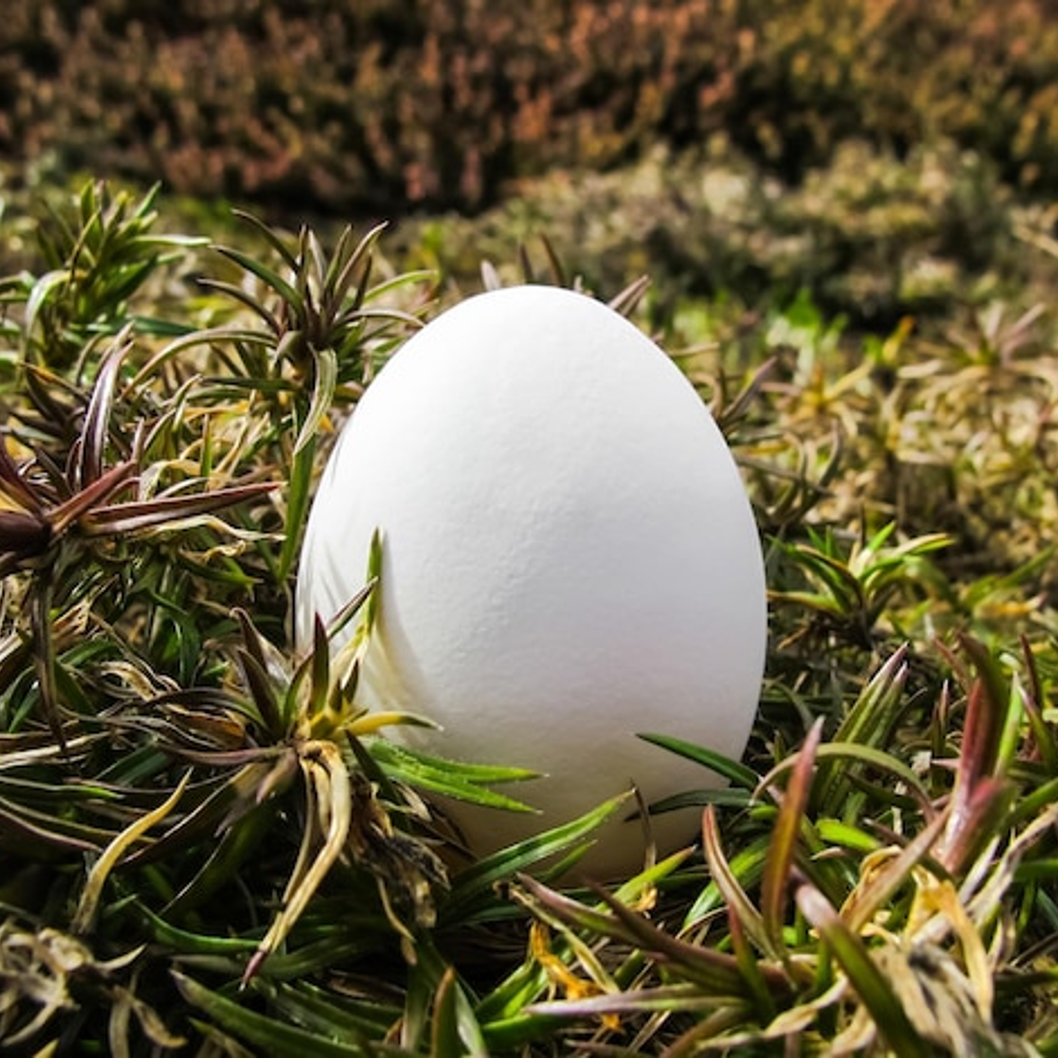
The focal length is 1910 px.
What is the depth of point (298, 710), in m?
0.168
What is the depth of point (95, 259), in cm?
23.0
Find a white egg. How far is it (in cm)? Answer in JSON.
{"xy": [545, 561], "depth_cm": 17.5}
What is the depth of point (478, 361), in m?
0.182
